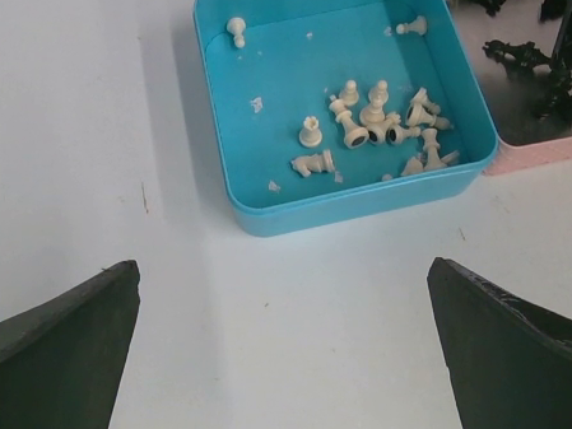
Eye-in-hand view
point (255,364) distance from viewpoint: 13 inches
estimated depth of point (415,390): 13 inches
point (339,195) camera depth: 13 inches
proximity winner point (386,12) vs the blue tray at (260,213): the blue tray at (260,213)
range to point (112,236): 15 inches
